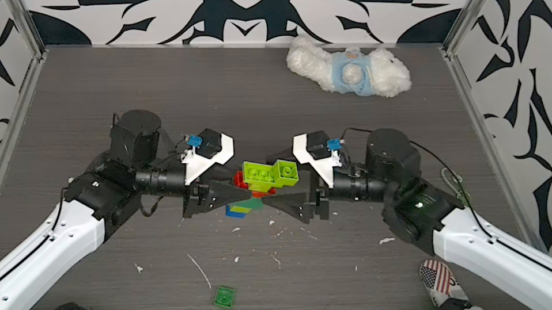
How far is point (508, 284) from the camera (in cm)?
50.3
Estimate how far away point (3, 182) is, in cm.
98.0
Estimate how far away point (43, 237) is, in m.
0.50
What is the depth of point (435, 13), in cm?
119.8
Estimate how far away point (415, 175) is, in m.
0.61
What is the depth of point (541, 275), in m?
0.47
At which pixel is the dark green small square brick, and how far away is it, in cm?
(225, 296), 80.2 cm
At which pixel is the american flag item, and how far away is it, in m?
(438, 279), 0.810 m
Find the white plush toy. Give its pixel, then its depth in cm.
(351, 71), 101.2 cm
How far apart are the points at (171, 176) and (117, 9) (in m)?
0.67
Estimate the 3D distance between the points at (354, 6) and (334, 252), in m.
0.64
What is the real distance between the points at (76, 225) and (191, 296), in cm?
38.4
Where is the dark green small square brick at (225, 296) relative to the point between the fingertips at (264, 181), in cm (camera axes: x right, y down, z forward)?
-6.3, 23.4, 10.9
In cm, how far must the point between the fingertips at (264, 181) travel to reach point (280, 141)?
10.2
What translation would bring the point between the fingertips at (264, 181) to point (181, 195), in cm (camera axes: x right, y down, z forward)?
-12.6, 1.2, -4.4
